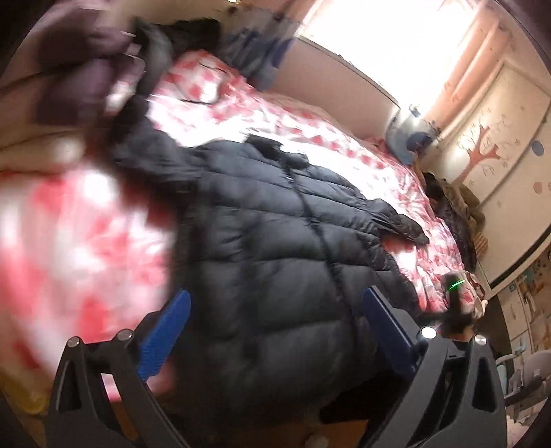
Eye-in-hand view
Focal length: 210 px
<question>how much further is point (259, 83) than point (191, 189) from the cam
1) 55.6 cm 2) 35.1 cm</question>
<answer>1</answer>
<question>Give the depth of point (219, 164) relative to the camera.
1) 22.1 cm 2) 41.7 cm</question>
<answer>2</answer>
<question>Say the depth of point (389, 114).
1) 174.5 cm 2) 121.2 cm</question>
<answer>2</answer>
<question>Along the camera's viewing axis, how much farther is point (176, 248) than point (201, 326)?
1) 3.2 cm 2) 24.9 cm 3) 6.4 cm 4) 12.6 cm</question>
<answer>3</answer>
<question>Can you tell how far point (156, 200) is from the camera?
1) 21.1 cm 2) 45.2 cm 3) 30.9 cm</question>
<answer>3</answer>
<question>Between point (176, 248) and point (389, 114), what's the distance?
1) 159.5 cm 2) 327.9 cm</question>
<answer>1</answer>
